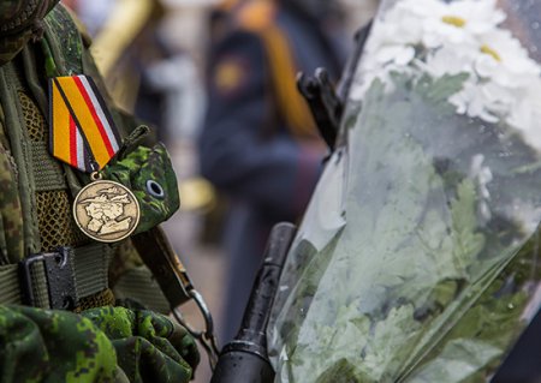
- lens-to-strap buckle located at <53, 279> distance: 723 mm.
- foreground pick, the metal carabiner clip located at <202, 334> vs the round medal disc located at <106, 211>: The round medal disc.
- the medal ribbon located at <81, 124> length: 48 mm.
- the medal ribbon located at <81, 124> z distance from camera: 773 mm.
- width (the strap buckle located at <53, 279>): 30 mm.
- the medal ribbon located at <81, 124> - width: 30 mm.
- distance from the strap buckle located at <53, 279> to the metal carabiner clip located at <202, 334>: 158 mm.
